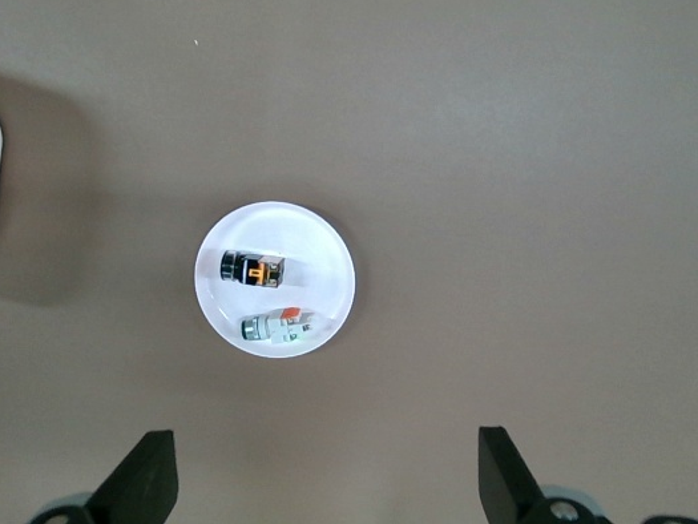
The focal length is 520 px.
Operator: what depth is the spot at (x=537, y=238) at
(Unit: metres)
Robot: 0.583 metres
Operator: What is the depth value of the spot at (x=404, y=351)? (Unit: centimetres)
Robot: 62.1 centimetres
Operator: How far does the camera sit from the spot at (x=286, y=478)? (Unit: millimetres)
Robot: 666 millimetres
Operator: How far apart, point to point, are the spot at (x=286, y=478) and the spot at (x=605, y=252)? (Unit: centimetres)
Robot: 48.1 centimetres
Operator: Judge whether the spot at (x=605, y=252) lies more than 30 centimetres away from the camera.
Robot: yep
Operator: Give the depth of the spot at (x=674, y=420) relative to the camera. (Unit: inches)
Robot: 24.5 inches
